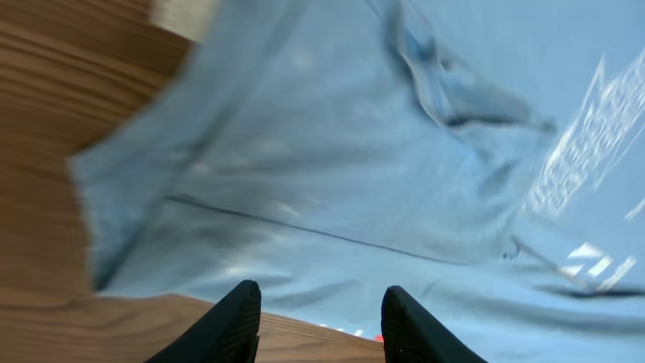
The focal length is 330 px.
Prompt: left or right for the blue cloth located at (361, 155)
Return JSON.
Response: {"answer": "right"}

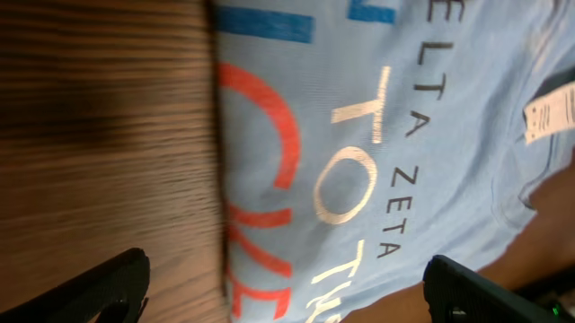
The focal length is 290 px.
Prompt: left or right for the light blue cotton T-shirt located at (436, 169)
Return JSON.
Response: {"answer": "right"}

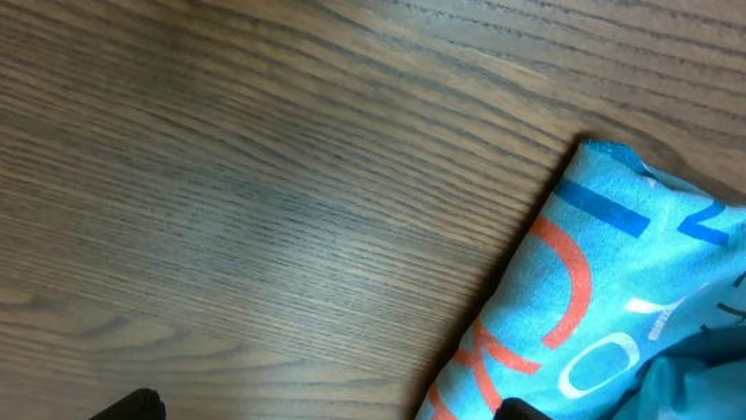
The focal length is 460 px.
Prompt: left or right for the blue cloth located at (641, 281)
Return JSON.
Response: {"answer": "right"}

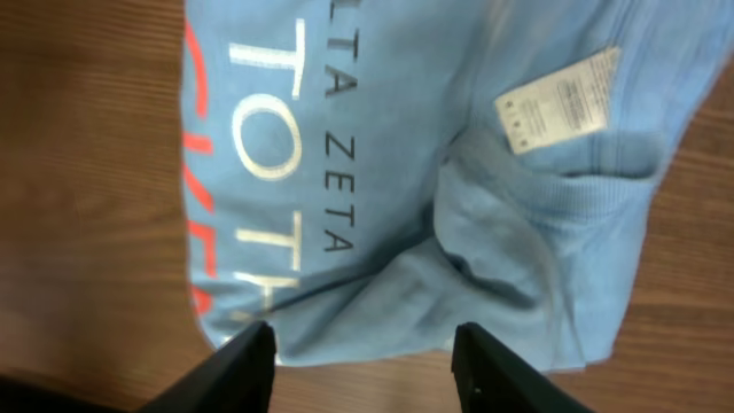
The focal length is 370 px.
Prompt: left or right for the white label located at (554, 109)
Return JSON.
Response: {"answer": "right"}

